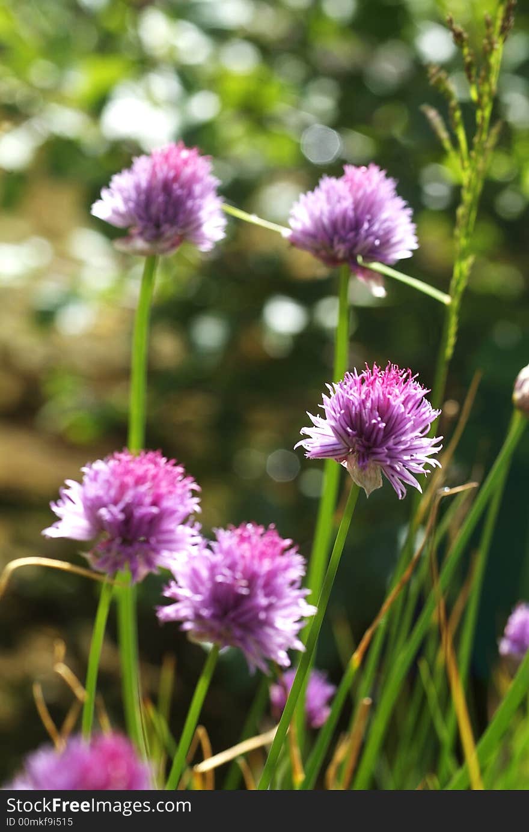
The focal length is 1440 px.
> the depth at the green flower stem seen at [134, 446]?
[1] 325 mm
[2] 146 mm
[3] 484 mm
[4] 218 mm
[1] 325 mm
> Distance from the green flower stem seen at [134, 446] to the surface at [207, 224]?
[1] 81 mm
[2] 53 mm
[2] 53 mm
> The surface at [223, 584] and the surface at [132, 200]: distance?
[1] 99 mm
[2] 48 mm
[1] 99 mm
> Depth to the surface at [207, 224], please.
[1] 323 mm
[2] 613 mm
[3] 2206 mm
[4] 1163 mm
[1] 323 mm
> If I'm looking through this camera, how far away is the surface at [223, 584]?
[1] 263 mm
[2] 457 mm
[1] 263 mm
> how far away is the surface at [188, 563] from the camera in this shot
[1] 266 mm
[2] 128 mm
[1] 266 mm
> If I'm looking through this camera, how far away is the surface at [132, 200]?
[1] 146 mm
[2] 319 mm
[2] 319 mm
